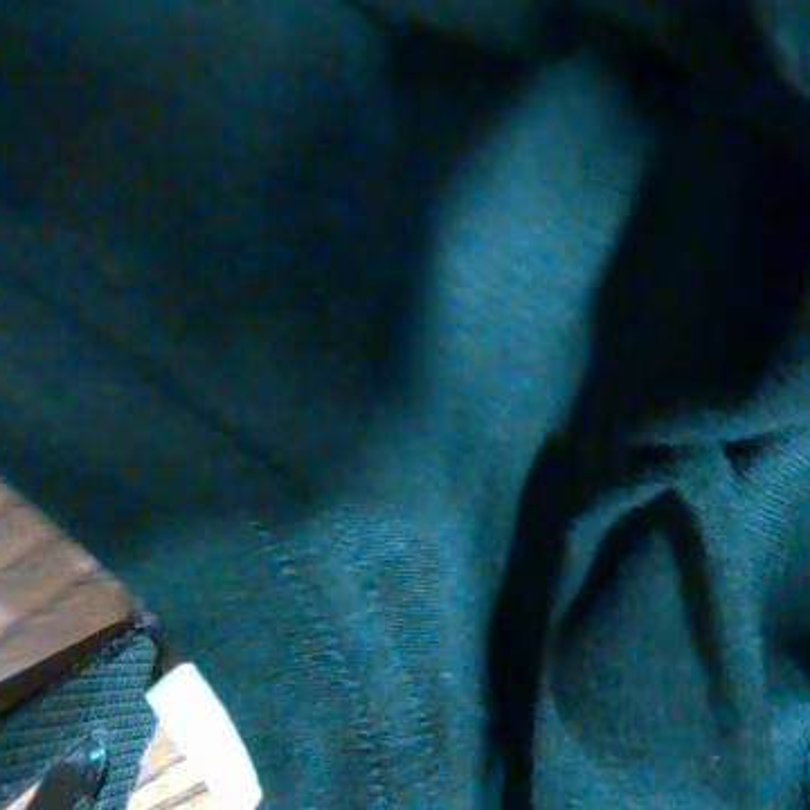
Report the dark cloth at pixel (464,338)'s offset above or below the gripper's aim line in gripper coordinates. up by 0.042 m
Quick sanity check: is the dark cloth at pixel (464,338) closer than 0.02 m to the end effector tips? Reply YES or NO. NO
